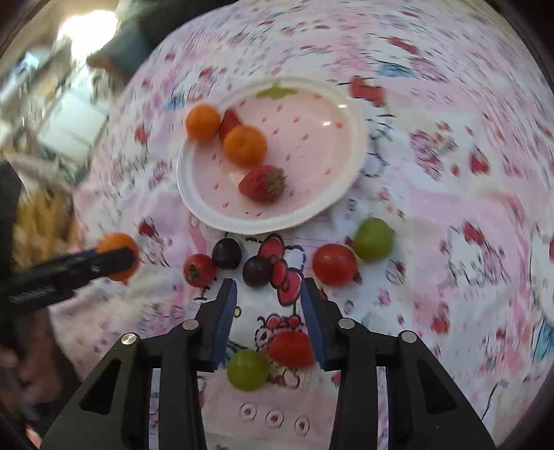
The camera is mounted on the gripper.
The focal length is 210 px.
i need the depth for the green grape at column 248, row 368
5.0in

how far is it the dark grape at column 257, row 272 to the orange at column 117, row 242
4.9in

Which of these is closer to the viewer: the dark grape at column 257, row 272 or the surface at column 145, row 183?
the dark grape at column 257, row 272

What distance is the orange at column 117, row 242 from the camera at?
5.9in

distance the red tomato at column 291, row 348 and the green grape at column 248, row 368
1.4in

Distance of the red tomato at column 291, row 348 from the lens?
5.1in

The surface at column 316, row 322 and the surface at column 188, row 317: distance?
5.1in

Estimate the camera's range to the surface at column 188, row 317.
6.6in

